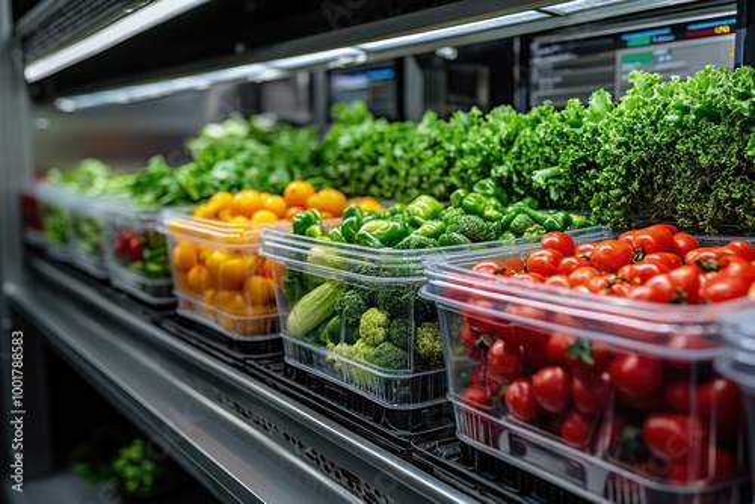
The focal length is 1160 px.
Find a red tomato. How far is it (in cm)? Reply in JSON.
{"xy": [674, 436], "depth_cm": 69.0}
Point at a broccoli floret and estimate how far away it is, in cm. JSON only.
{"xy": [473, 228], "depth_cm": 95.0}
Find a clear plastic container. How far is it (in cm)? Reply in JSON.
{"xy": [372, 295], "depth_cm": 91.3}
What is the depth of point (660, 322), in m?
0.69
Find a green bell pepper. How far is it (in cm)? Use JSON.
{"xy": [384, 231], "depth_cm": 94.8}
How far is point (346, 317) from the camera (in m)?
0.94
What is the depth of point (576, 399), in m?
0.74
